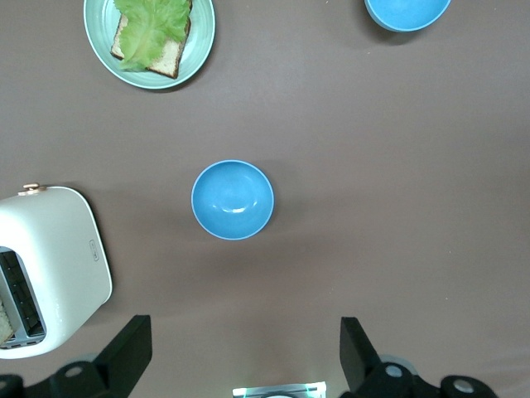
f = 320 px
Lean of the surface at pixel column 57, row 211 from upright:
1 deg
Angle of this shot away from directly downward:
12 deg
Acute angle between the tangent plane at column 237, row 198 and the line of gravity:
88 deg
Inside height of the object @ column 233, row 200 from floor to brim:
3.7 centimeters
